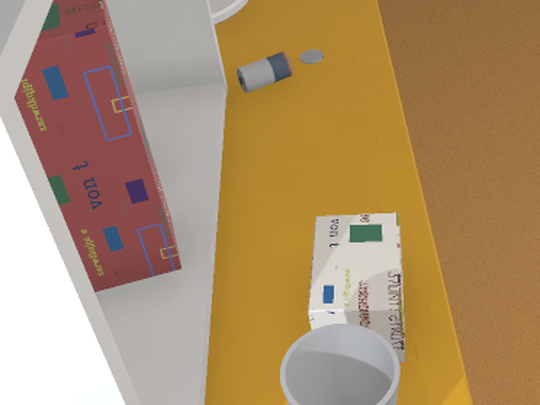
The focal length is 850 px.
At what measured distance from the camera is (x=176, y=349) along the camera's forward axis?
1.962 ft

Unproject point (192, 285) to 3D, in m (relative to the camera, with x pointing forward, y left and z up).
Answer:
(0.642, 0.058, -0.062)

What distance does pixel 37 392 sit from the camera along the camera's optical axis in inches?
15.33

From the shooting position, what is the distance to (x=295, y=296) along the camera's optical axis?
0.639 meters

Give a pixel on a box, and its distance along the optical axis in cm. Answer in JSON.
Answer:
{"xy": [359, 275], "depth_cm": 57.0}

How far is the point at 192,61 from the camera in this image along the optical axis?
2.709 feet

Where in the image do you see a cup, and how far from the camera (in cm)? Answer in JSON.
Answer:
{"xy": [344, 388], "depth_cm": 52.7}

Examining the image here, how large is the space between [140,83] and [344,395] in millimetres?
429

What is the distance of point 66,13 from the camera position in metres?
0.534

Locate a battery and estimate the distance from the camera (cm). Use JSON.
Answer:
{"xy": [264, 71], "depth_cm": 83.6}

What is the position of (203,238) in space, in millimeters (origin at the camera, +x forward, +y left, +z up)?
(678, 52, -29)

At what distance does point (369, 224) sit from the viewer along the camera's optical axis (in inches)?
23.80

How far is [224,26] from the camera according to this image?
0.954 meters

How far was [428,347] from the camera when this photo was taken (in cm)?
58.7
